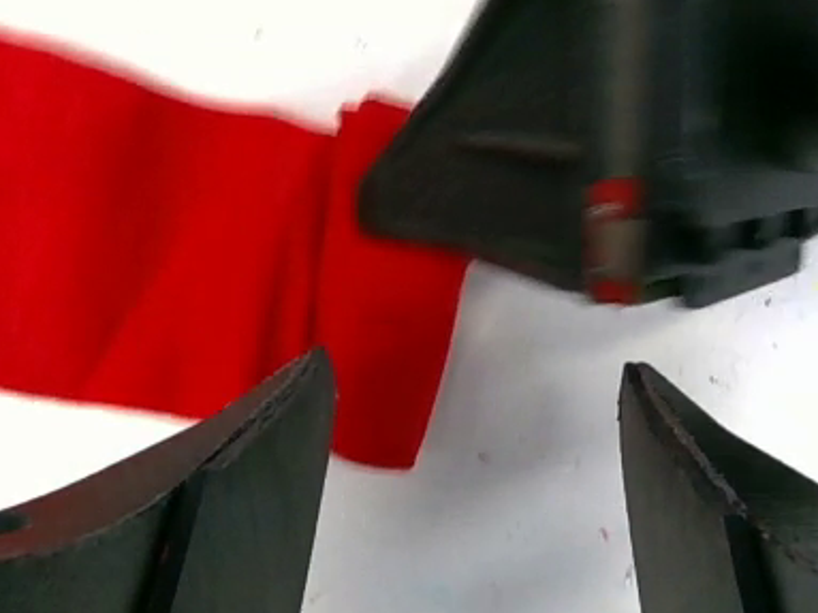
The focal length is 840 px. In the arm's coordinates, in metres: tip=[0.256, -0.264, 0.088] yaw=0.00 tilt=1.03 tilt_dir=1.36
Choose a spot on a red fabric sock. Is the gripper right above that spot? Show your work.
Red fabric sock: pixel (54, 229)
Spot straight below the gripper: (395, 375)
Error right in the picture ≈ -0.082 m
Error up in the picture ≈ 0.033 m
Picture right, in the arm's axes = (cos(yaw), sin(yaw)) = (cos(0.00), sin(0.00)) = (1.000, 0.000)
Picture up, in the arm's axes = (-sin(yaw), cos(yaw)) = (0.000, 1.000)
Move = error right × picture right + error up × picture up = -0.082 × (1.000, 0.000) + 0.033 × (0.000, 1.000) = (-0.082, 0.033) m
Target = tip + move = (0.256, -0.264) + (-0.082, 0.033) = (0.174, -0.231) m
Length of the move = √((-0.082)² + 0.033²) = 0.088 m
Lined up (within 0.02 m)? 0.088 ≥ 0.02, so no
